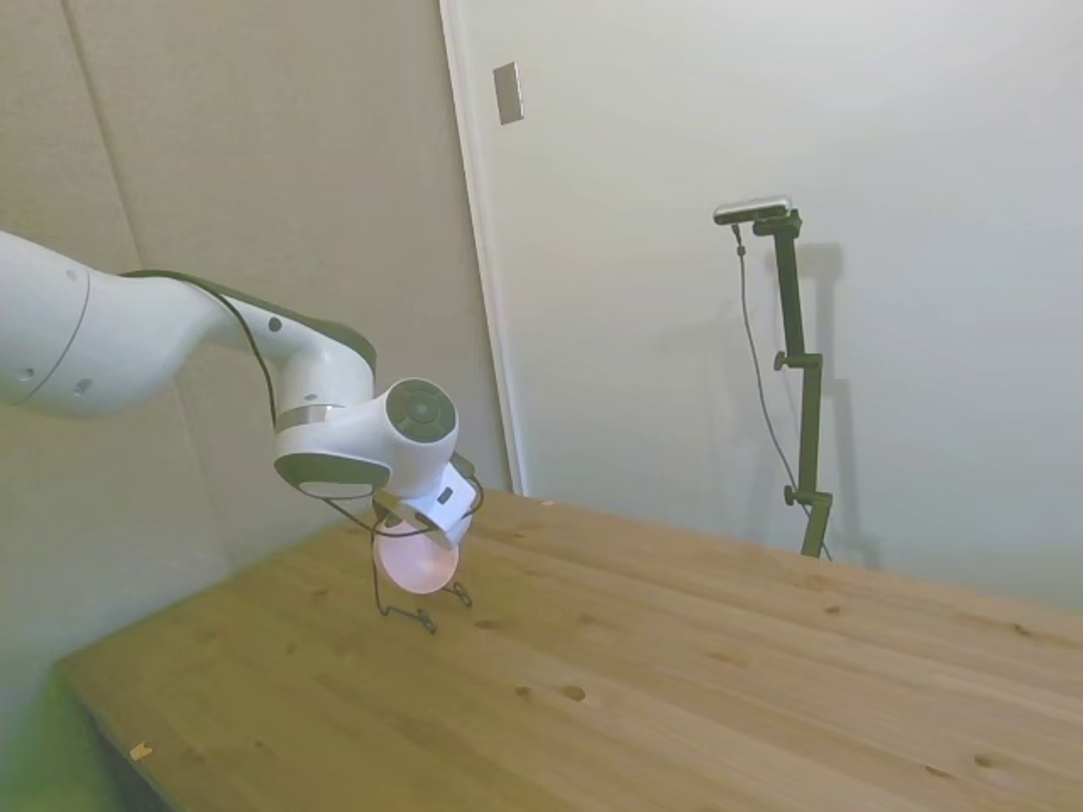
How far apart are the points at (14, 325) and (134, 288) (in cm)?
9.1
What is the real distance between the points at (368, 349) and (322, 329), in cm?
5.3
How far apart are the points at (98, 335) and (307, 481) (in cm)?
22.8
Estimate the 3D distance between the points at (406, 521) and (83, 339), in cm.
44.5
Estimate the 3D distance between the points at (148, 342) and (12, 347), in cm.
8.0
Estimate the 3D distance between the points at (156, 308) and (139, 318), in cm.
2.2
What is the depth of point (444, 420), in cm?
64.4
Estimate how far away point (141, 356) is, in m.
0.476
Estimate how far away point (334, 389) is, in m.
0.653
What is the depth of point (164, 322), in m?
0.501
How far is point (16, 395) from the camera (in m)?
0.440
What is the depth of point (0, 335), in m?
0.410
